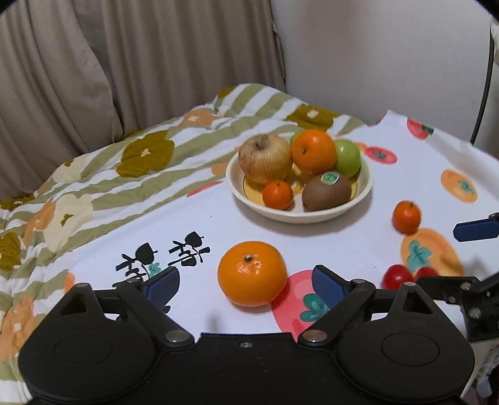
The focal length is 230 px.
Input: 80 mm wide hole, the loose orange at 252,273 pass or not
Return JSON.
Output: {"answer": true}
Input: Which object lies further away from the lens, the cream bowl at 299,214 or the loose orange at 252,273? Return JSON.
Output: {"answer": "cream bowl"}
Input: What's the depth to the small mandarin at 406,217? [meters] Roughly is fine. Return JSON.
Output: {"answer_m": 0.22}
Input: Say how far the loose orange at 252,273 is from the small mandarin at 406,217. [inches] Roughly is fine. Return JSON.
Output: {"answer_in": 7}
